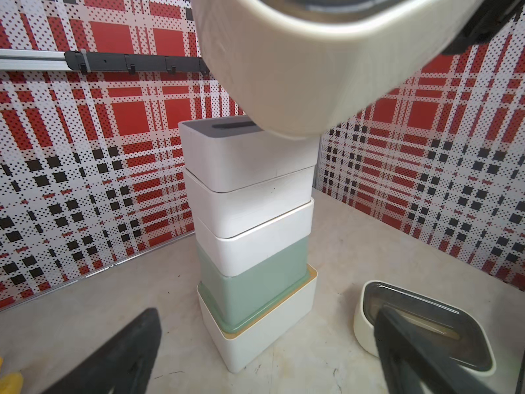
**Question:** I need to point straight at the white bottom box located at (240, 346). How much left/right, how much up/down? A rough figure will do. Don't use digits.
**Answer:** left by four centimetres and down by twenty-seven centimetres

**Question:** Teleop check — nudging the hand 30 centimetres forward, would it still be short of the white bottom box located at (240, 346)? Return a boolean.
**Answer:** false

